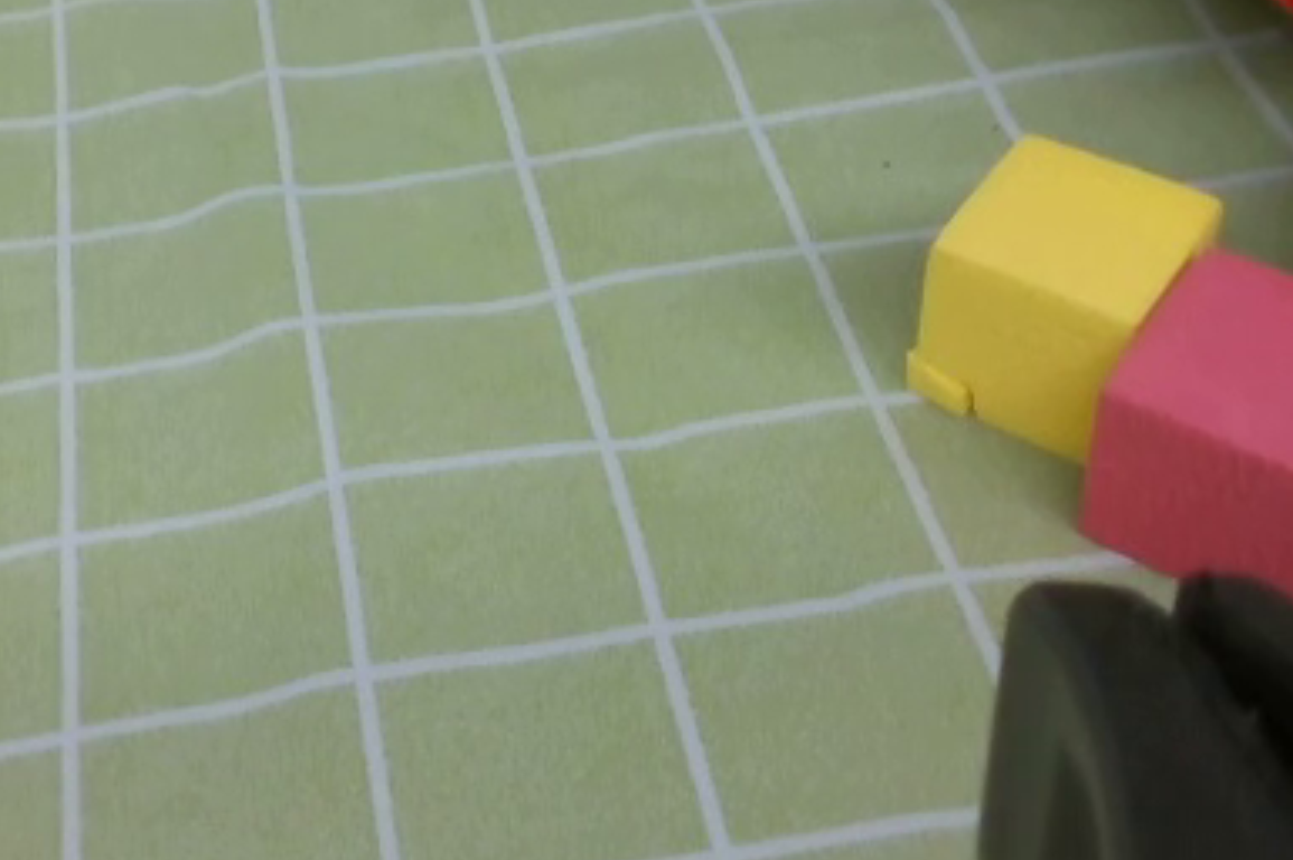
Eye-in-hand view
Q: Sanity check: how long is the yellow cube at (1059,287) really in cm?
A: 5.1 cm
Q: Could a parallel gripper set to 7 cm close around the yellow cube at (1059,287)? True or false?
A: true
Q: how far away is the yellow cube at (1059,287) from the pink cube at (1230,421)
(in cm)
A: 3.6 cm
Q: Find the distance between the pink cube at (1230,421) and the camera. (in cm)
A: 30.9 cm
